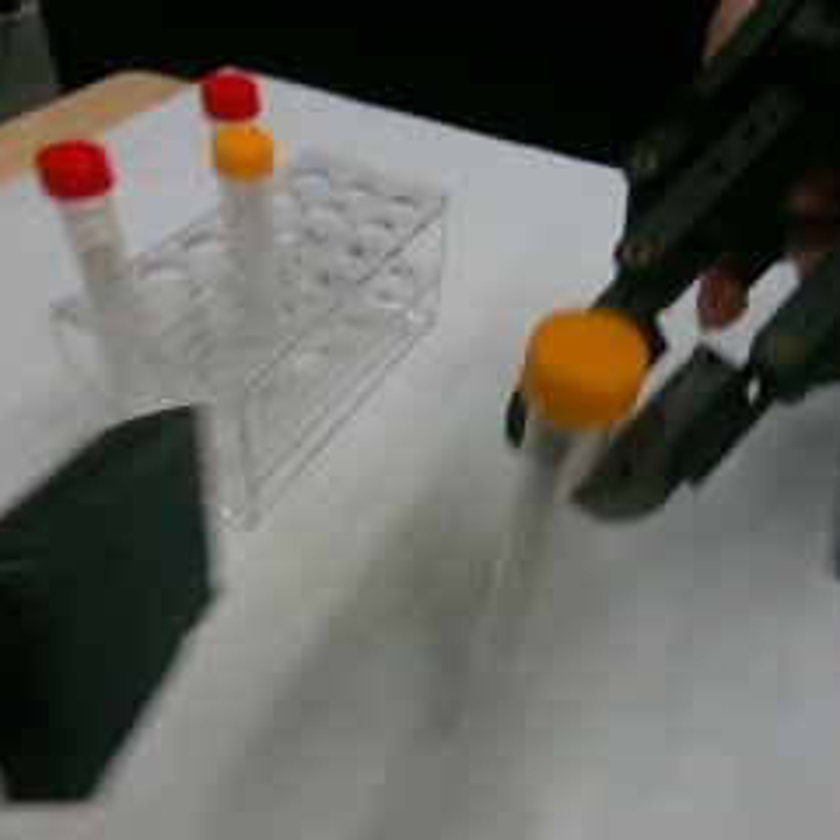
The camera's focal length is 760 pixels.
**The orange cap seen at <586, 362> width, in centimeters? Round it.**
About 2 centimeters

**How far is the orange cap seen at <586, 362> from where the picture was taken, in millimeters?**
About 130 millimeters

